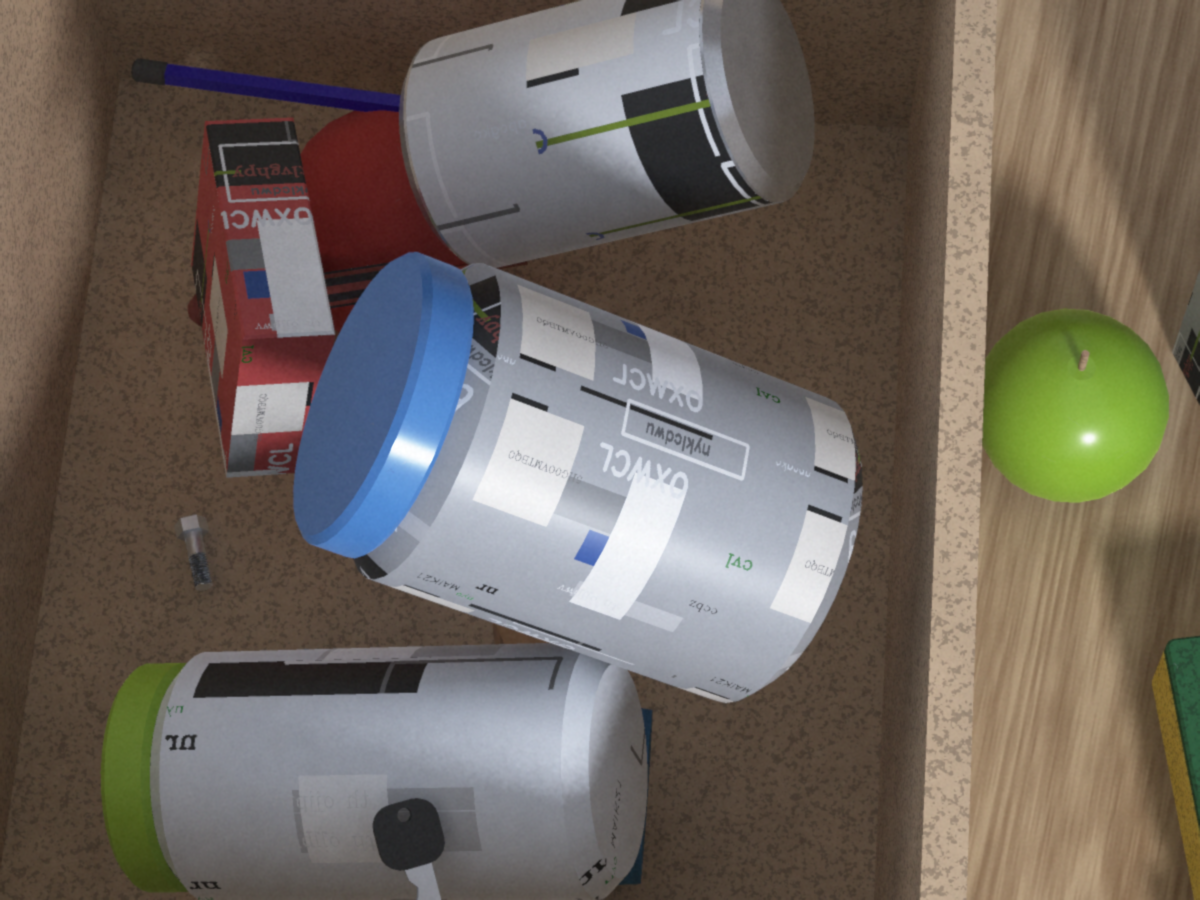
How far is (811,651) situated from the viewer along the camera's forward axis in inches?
44.65

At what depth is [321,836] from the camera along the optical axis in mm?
963

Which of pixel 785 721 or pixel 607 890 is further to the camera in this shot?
pixel 785 721

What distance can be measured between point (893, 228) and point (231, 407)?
26.3 centimetres

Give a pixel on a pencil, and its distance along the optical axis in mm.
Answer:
[262, 86], 1144 mm

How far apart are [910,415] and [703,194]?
3.90 inches

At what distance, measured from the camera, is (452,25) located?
1.172 metres

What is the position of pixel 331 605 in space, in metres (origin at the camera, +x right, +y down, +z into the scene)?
(-0.088, 0.051, 1.141)

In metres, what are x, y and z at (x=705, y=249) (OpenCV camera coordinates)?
(0.036, -0.069, 1.194)

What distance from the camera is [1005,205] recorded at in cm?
120.4

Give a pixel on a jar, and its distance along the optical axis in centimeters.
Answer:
(578, 477), 90.1 centimeters

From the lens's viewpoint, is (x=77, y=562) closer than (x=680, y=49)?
No

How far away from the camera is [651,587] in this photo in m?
0.917

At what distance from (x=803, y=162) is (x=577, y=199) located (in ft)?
0.233

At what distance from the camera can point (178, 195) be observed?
120.3 cm

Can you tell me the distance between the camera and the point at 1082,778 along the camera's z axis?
1.119 meters

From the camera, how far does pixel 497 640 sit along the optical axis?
1.124 meters

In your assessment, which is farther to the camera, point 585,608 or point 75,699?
point 75,699

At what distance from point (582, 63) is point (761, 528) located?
0.186 metres
